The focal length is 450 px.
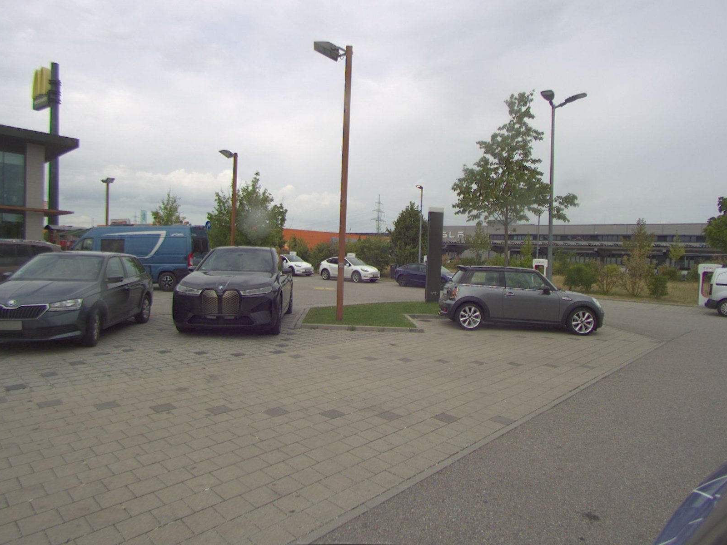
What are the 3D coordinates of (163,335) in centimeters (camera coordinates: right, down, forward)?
(-357, 108, 791)

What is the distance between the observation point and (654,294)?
22906mm

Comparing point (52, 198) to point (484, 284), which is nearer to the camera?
point (484, 284)

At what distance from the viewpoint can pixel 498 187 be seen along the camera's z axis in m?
12.8

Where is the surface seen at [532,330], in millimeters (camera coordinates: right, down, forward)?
(3744, 1243, 10169)

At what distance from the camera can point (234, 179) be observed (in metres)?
20.6

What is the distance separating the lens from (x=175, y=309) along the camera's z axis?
803 centimetres

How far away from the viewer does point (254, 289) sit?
810cm

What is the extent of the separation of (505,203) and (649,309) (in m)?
8.40

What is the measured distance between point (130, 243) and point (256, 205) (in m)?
5.95

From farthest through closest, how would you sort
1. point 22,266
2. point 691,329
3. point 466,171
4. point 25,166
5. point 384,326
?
1. point 25,166
2. point 466,171
3. point 691,329
4. point 384,326
5. point 22,266

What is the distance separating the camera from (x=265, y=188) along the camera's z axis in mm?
21292

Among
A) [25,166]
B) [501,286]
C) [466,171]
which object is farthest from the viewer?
[25,166]

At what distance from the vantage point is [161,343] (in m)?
7.24

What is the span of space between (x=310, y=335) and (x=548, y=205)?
8604 millimetres

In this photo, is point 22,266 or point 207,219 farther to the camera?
point 207,219

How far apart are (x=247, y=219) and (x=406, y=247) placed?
15.0 meters

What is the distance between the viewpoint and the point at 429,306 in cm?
1358

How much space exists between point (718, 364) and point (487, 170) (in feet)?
23.8

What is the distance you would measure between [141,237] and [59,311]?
460 inches

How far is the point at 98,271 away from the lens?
7.53 meters

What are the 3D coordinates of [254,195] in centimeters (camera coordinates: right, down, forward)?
(-514, -351, 2094)

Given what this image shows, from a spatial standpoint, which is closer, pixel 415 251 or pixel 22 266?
pixel 22 266
